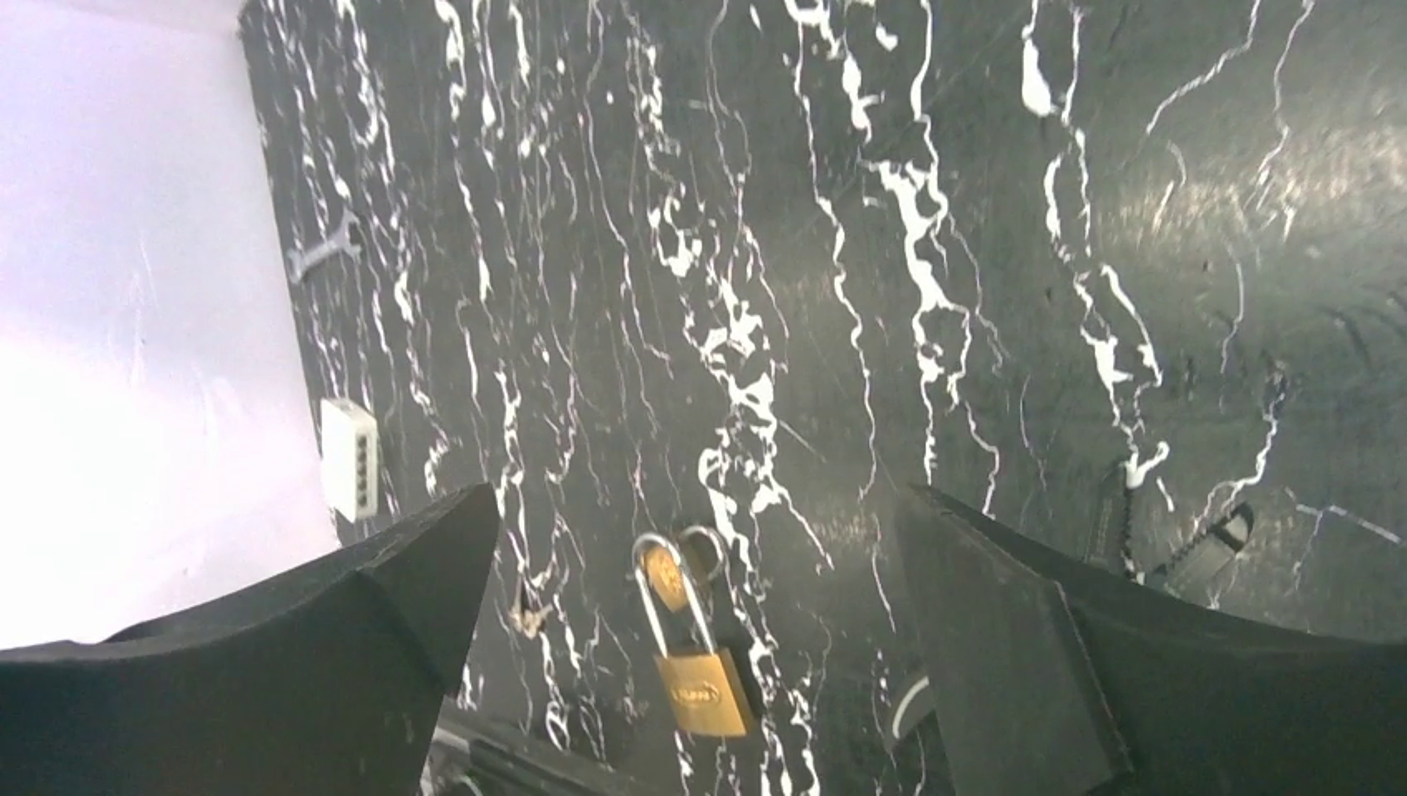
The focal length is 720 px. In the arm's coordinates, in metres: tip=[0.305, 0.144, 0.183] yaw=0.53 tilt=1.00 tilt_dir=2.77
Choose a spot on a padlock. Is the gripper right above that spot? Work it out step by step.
Padlock: pixel (710, 705)
Going straight down, the gripper lands at: (1008, 405)
Offset right in the image ≈ -0.140 m
Offset up in the image ≈ -0.174 m
Image right, in the arm's axes = (cos(yaw), sin(yaw)) = (cos(0.53), sin(0.53)) = (0.863, 0.506)
Image up, in the arm's axes = (-sin(yaw), cos(yaw)) = (-0.506, 0.863)
Move = offset right * image right + offset up * image up = -0.140 * (0.863, 0.506) + (-0.174) * (-0.506, 0.863) = (-0.033, -0.221) m
New position = tip + move = (0.305, 0.144) + (-0.033, -0.221) = (0.272, -0.077) m
Length of the move = sqrt((-0.033)^2 + (-0.221)^2) = 0.223 m
Lined up (within 0.02 m)? 0.223 >= 0.02, so no
